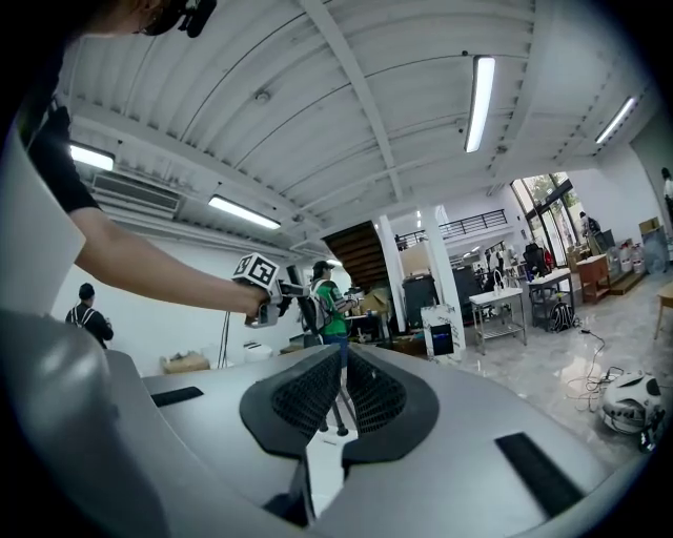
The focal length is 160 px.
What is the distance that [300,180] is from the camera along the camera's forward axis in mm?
2075

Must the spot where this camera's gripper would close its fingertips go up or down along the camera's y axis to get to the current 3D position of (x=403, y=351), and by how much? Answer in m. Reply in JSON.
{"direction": "down", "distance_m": 1.367}

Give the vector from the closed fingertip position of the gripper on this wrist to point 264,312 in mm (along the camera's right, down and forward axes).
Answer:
(-176, 48, 226)

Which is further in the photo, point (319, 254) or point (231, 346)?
point (319, 254)

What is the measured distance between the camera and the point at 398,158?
75.49 inches

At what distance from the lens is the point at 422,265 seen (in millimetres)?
3776

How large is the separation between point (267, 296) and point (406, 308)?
2849 mm

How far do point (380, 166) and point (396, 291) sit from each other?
2154 millimetres

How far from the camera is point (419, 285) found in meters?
2.696

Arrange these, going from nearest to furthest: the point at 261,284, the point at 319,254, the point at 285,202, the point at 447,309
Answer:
the point at 261,284 → the point at 447,309 → the point at 285,202 → the point at 319,254

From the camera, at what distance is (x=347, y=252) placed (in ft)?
13.856

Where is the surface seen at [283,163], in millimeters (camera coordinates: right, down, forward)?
(-768, -1316, 1707)

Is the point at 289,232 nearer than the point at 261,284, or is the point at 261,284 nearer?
the point at 261,284

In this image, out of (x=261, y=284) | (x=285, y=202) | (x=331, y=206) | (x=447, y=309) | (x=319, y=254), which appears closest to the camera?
(x=261, y=284)

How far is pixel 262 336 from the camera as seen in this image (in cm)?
314.2

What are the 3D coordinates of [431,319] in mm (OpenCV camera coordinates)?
(1180, 704, 1950)

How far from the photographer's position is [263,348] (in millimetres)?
2656

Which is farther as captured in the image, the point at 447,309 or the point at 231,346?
the point at 231,346

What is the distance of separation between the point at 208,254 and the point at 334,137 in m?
2.997

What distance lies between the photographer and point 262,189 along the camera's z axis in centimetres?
194.7

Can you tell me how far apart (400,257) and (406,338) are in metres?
2.600

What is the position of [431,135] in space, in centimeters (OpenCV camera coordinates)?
(109.9, -169.0, 150.6)

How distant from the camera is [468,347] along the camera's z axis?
2.014 meters

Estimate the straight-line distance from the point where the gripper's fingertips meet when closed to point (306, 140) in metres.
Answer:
2.046

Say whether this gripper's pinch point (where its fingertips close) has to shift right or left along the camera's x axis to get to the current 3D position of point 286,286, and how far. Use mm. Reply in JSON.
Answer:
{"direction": "left", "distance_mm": 135}

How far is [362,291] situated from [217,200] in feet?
11.354

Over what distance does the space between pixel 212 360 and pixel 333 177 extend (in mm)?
3425
